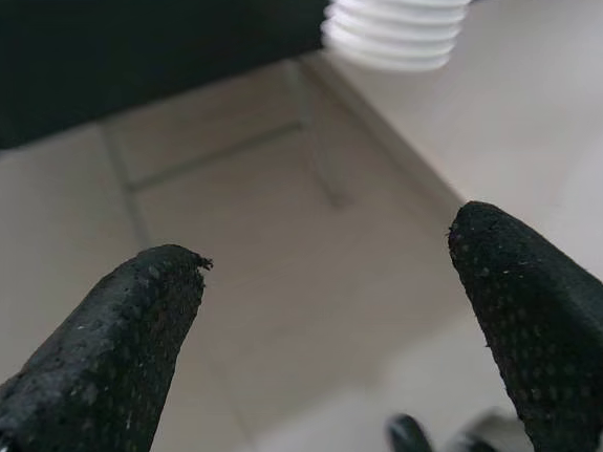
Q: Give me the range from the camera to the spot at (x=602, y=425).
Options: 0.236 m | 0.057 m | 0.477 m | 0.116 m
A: 0.057 m
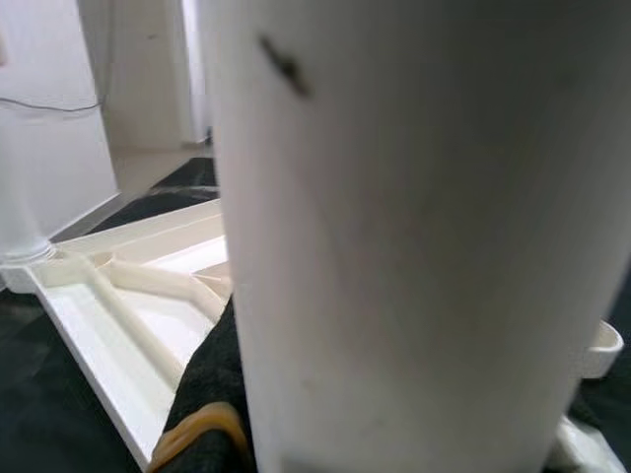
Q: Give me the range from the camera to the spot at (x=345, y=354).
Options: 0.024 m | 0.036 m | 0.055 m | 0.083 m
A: 0.055 m
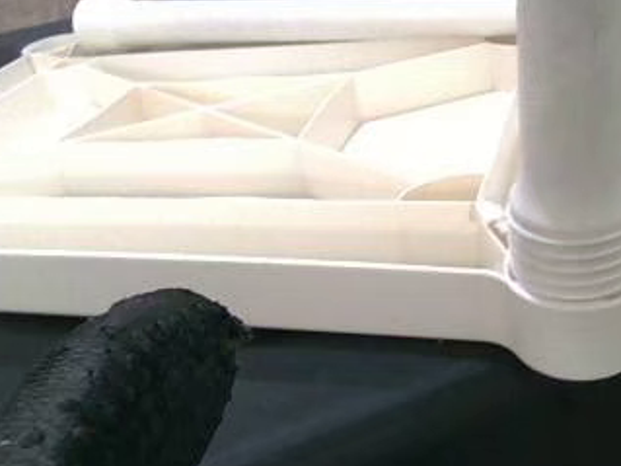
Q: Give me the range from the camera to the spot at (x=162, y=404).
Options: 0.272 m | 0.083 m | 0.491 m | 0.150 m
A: 0.083 m
